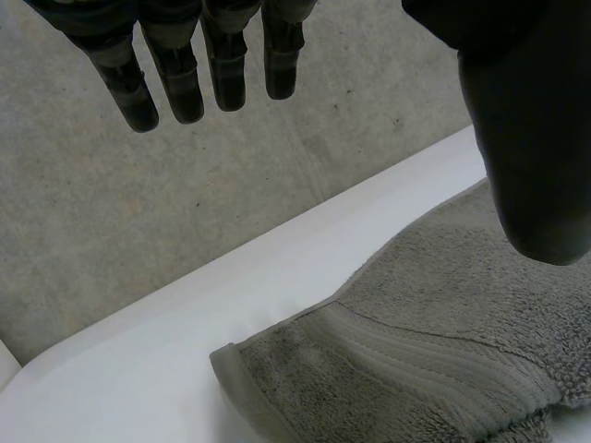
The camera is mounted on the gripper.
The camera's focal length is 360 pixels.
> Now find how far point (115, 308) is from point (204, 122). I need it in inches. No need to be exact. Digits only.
14
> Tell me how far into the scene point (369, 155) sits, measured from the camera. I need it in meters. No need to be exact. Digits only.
0.72
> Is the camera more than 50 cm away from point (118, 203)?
Yep.
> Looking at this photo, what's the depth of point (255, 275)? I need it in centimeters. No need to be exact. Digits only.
49
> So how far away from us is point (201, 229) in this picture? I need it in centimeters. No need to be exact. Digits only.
64
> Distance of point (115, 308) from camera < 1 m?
Yep.
